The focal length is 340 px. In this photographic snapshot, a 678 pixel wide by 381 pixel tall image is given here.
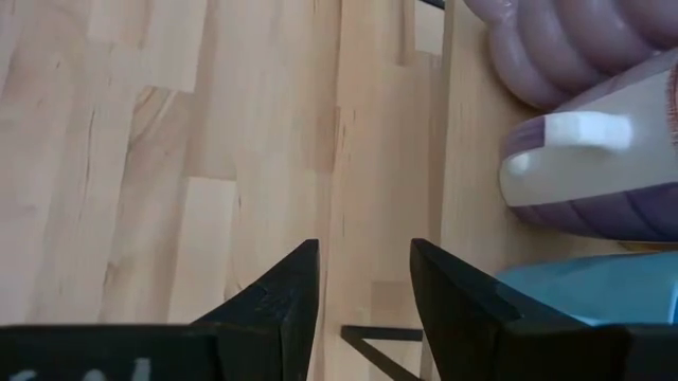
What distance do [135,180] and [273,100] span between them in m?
0.145

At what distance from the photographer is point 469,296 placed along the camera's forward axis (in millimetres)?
69

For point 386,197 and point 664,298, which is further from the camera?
point 386,197

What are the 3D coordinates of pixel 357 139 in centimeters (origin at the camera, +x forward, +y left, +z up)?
(36.2, -2.3, 5.7)

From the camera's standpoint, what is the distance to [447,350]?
0.080m

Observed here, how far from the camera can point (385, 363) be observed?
23.7 cm

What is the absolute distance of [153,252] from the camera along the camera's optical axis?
28.3 centimetres

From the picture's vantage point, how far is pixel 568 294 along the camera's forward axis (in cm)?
15.4

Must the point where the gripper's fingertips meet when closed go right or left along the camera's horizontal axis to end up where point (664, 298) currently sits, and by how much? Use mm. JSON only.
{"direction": "right", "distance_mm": 105}

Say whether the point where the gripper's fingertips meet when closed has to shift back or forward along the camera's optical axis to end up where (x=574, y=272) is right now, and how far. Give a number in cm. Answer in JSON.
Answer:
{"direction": "forward", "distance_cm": 5.0}

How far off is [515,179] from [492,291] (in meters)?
0.153

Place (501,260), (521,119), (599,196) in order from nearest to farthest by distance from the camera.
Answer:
(599,196), (501,260), (521,119)

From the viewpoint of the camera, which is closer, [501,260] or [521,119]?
[501,260]

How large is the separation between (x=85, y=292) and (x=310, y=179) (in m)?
0.206

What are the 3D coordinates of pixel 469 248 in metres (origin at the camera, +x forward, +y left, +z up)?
(0.210, -0.082, -0.034)

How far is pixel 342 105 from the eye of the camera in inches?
14.31

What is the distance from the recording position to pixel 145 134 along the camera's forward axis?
0.973 feet

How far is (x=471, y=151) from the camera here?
22.4 cm

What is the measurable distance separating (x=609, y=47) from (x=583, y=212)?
0.281ft

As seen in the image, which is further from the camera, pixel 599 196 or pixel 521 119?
pixel 521 119

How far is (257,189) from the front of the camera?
1.050 ft

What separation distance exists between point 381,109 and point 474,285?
32.5cm

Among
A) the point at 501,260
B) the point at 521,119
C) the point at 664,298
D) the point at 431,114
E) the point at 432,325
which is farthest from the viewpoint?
the point at 431,114

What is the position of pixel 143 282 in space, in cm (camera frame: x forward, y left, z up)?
(27.7, 15.6, -7.2)

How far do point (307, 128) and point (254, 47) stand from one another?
9.7 cm

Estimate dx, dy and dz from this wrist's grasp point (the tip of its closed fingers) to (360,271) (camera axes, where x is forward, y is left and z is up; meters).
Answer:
(0.229, -0.014, -0.059)

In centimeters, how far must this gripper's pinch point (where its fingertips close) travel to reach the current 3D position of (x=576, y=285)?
10.9
